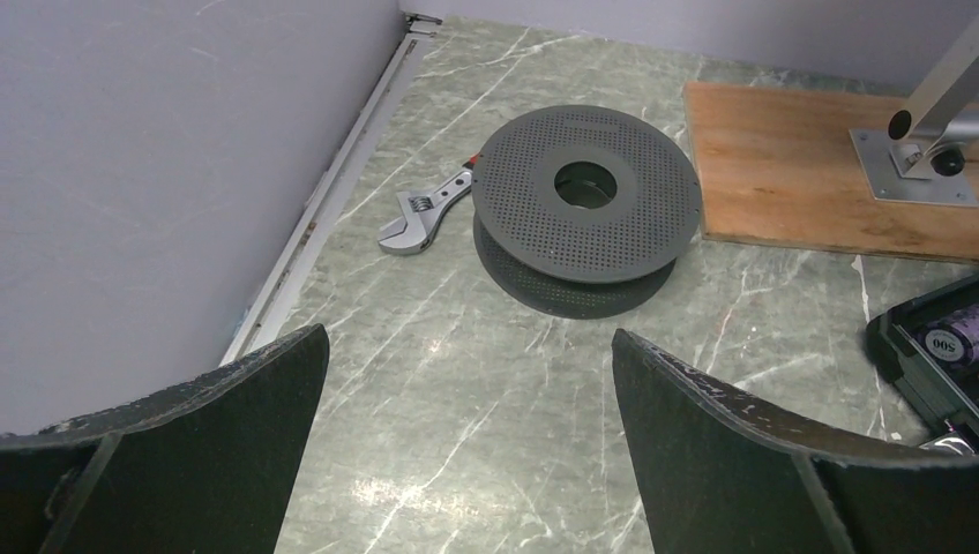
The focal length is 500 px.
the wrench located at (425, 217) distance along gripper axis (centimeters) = 27.0
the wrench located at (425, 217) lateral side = left
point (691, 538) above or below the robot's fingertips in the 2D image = below
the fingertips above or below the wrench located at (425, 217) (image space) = below
